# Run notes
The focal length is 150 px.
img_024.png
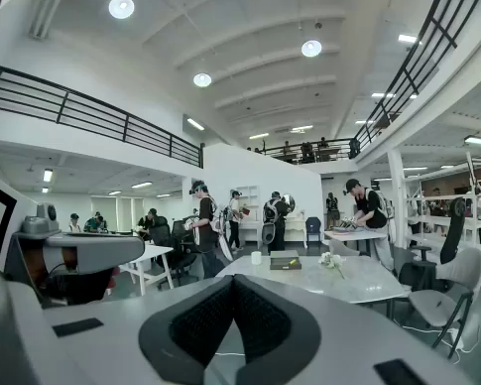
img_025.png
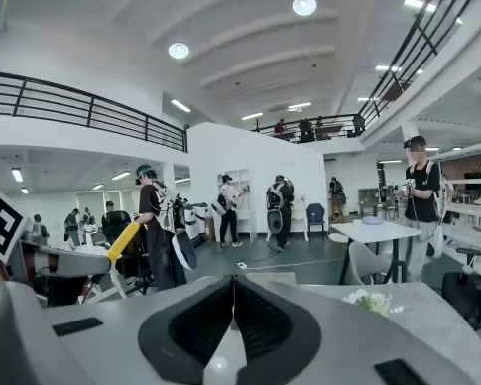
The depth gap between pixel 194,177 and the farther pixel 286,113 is 3.48 meters.
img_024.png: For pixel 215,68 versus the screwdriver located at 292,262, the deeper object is pixel 215,68.
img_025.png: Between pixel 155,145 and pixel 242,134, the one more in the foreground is pixel 155,145.
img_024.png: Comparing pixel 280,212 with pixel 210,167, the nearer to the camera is pixel 280,212.
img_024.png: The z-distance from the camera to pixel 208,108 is 6.37 meters.
